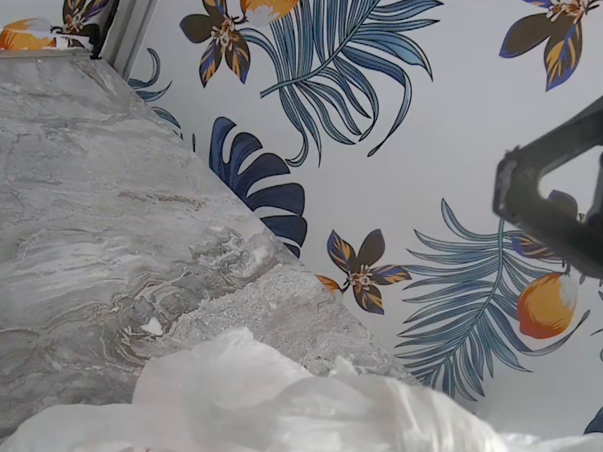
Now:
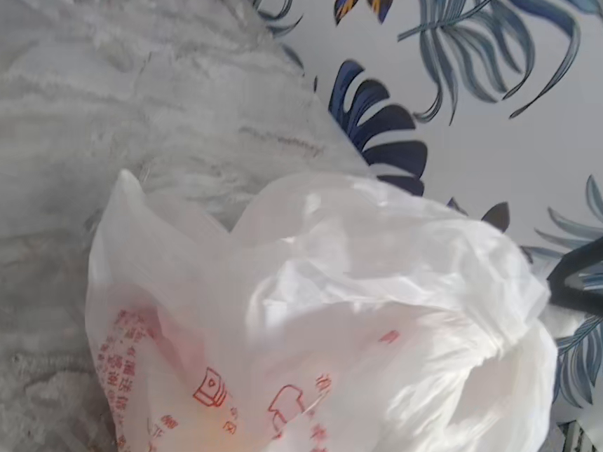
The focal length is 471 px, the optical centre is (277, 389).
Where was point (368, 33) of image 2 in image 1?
[233, 92]
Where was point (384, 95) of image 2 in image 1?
[258, 145]
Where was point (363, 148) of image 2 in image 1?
[246, 194]
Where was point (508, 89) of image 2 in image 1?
[362, 132]
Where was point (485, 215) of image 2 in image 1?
[363, 242]
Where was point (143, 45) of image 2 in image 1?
[9, 127]
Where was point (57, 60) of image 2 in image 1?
out of view
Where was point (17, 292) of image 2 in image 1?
out of view
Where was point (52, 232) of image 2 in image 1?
out of view
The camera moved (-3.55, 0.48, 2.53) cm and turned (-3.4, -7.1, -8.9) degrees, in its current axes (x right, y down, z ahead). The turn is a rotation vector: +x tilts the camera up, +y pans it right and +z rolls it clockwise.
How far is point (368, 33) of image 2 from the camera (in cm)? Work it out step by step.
Match in image 1: (233, 92)
Lens distortion: small, but non-square pixels can throw off triangulation
Estimated depth: about 59.5 cm
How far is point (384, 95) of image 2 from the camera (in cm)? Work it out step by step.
Match in image 1: (258, 145)
Lens distortion: small, but non-square pixels can throw off triangulation
Estimated depth: about 61.9 cm
